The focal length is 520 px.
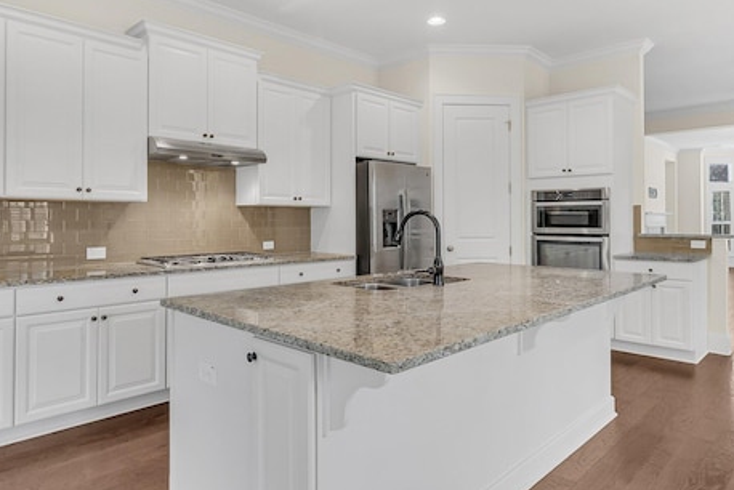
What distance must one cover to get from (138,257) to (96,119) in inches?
38.9

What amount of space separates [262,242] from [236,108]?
119 cm

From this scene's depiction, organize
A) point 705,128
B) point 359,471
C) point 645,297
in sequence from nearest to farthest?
1. point 359,471
2. point 645,297
3. point 705,128

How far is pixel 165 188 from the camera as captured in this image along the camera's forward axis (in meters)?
3.75

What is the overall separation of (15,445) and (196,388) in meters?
1.50

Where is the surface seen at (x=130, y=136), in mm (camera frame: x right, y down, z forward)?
(-1516, -694, 3248)

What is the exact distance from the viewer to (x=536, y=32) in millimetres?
4634

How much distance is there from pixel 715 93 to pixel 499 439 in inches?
268

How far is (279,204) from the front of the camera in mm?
4194

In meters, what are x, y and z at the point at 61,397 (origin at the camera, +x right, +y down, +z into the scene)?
(-1.64, 0.82, 2.76)

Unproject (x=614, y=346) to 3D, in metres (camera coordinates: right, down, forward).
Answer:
(2.21, 0.90, 4.80)

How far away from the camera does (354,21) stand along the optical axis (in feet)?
14.1

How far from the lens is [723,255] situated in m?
4.55

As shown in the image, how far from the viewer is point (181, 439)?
1.98m

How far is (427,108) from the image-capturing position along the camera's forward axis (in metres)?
4.97

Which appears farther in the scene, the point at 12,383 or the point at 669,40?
the point at 669,40

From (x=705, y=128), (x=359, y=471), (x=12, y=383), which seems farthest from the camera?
(x=705, y=128)

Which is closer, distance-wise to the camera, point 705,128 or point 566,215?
point 566,215

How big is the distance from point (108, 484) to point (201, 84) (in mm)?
2499

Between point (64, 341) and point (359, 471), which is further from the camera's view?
point (64, 341)

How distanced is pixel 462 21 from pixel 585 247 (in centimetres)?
229

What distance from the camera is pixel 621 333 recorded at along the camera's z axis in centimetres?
467

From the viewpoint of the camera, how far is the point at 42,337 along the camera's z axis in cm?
266
